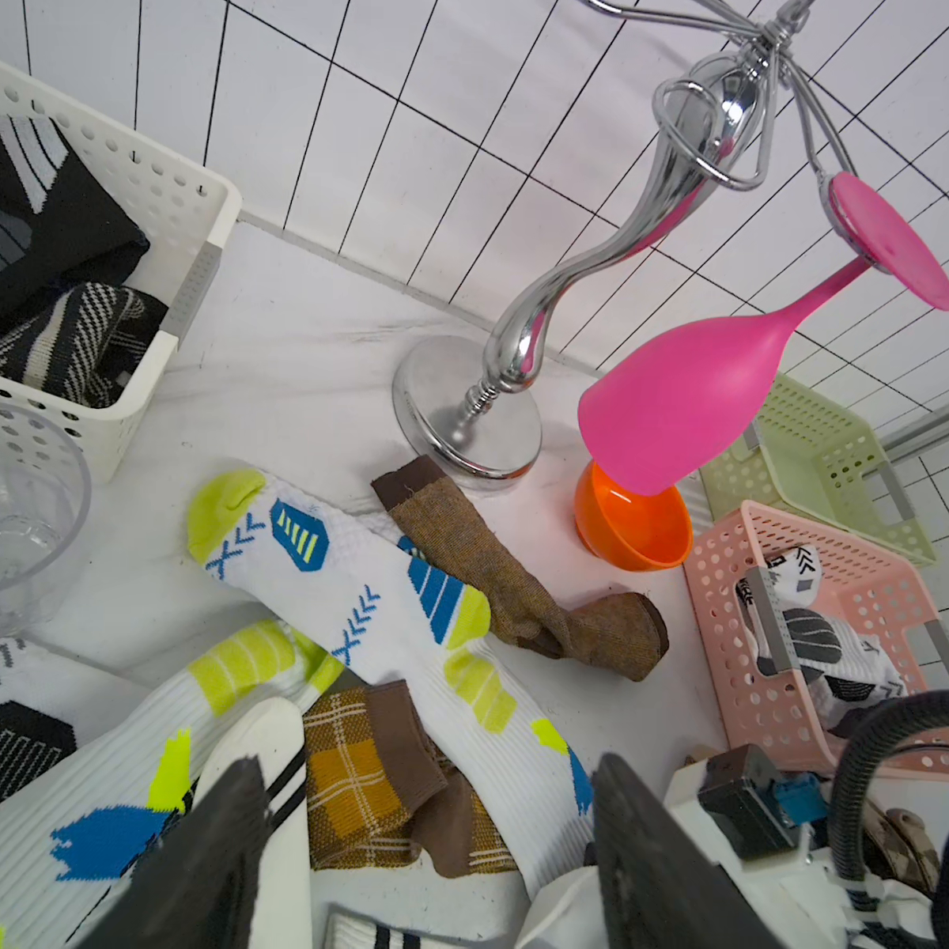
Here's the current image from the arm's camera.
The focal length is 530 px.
Query: A vertical partition drawn in the image halfway between the blue-and-yellow printed white sock at x=396, y=618 and the brown sock at x=613, y=634 splits the picture in two. Which part holds the blue-and-yellow printed white sock at x=396, y=618: left or right?
Result: left
Query: If this photo were rotated 90 degrees counterclockwise, would the brown sock at x=613, y=634 be above or below the blue-and-yellow printed white sock at x=396, y=618?
Result: above
